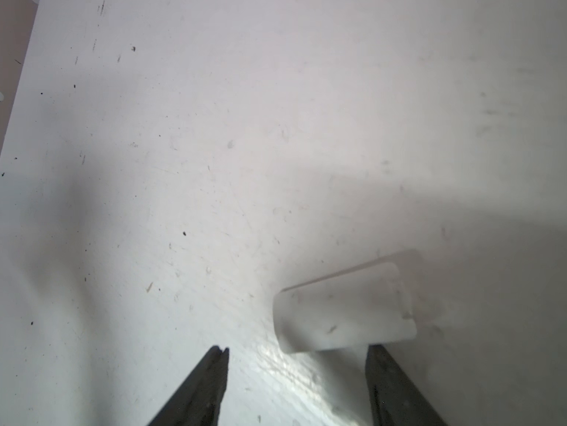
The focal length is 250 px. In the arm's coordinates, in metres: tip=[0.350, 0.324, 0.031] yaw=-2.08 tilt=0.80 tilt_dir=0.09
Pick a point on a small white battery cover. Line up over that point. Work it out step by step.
Small white battery cover: pixel (342, 308)
Spot straight below the gripper: (311, 346)
Offset right in the image ≈ 0.015 m
Offset up in the image ≈ 0.016 m
Image right, in the arm's axes = (cos(yaw), sin(yaw)) = (cos(-2.08), sin(-2.08)) = (-0.487, -0.873)
Image up, in the arm's axes = (-sin(yaw), cos(yaw)) = (0.873, -0.487)
Move = offset right · image right + offset up · image up = 0.015 · (-0.487, -0.873) + 0.016 · (0.873, -0.487) = (0.007, -0.021) m
Goal = tip + move = (0.350, 0.324) + (0.007, -0.021) = (0.357, 0.303) m
Length of the move = √(0.007² + (-0.021)²) = 0.022 m
Lined up before the move (within 0.02 m)? 0.022 ≥ 0.02, so no
